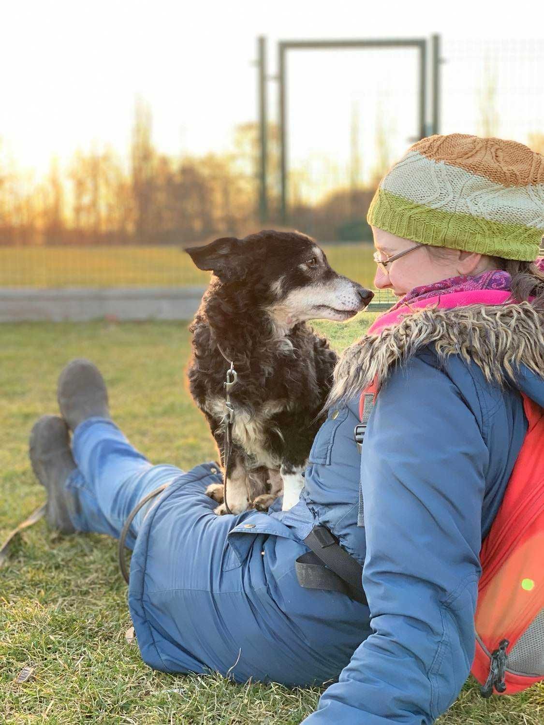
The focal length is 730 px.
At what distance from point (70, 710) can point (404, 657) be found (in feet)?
3.34

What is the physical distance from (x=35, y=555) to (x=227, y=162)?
7743 millimetres

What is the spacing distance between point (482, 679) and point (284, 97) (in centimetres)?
865

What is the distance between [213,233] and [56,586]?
781 centimetres

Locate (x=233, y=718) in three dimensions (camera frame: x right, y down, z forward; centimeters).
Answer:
(-9, 83, 171)

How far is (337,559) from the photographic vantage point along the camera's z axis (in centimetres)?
151

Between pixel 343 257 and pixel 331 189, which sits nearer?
pixel 343 257

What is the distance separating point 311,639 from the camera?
1.65 m

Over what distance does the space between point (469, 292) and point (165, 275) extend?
28.9 ft

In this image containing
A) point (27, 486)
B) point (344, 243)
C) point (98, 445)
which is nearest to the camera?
point (98, 445)

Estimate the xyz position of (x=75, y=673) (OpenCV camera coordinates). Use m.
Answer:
(-0.52, 0.82, 1.93)

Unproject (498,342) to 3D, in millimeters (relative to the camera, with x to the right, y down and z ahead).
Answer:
(385, -33, 1244)

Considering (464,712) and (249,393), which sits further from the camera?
(249,393)

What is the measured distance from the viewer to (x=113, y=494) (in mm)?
2600

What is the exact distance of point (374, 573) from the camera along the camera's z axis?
1170 mm

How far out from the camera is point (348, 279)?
2.85 meters

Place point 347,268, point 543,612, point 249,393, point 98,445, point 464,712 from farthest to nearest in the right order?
point 347,268 > point 98,445 > point 249,393 > point 464,712 > point 543,612

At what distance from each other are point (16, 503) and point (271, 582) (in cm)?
212

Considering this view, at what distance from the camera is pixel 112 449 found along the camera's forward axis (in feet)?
9.55

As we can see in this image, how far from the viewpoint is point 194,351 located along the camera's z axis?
8.51 ft

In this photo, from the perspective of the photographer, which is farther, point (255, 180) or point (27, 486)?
point (255, 180)

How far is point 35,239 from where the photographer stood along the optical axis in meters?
9.98

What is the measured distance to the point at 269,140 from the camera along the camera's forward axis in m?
9.36
